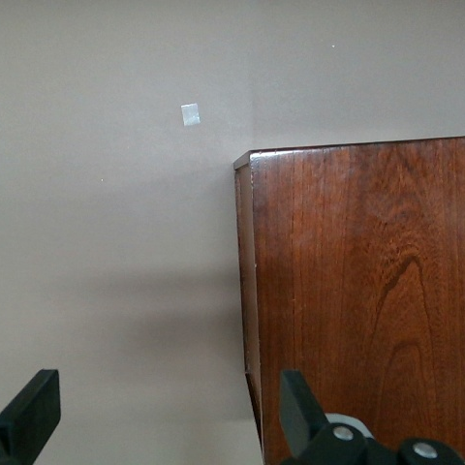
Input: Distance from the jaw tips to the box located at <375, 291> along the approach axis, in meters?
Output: 0.210 meters.
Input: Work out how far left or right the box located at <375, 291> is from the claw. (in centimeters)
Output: Should be 19.2 centimeters to the right.
